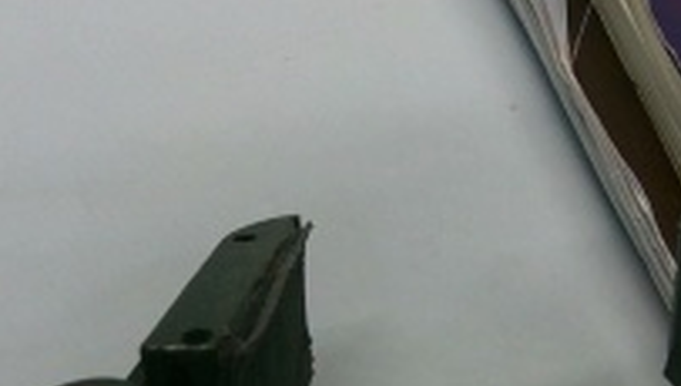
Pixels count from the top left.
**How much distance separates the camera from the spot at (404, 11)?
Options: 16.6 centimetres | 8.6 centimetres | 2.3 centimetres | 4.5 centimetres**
16.6 centimetres

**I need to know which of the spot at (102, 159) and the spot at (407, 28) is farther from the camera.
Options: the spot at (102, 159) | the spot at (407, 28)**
the spot at (407, 28)

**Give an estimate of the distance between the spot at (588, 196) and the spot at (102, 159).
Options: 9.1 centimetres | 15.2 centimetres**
9.1 centimetres

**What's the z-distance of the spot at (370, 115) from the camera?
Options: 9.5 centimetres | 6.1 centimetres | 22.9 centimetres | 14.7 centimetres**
14.7 centimetres

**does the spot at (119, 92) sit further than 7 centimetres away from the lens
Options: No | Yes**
Yes

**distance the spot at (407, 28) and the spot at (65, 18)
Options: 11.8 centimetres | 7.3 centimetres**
7.3 centimetres

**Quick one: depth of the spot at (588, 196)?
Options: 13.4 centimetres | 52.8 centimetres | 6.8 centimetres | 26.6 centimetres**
13.4 centimetres

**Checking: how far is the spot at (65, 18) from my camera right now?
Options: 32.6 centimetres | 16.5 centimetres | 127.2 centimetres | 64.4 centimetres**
16.5 centimetres

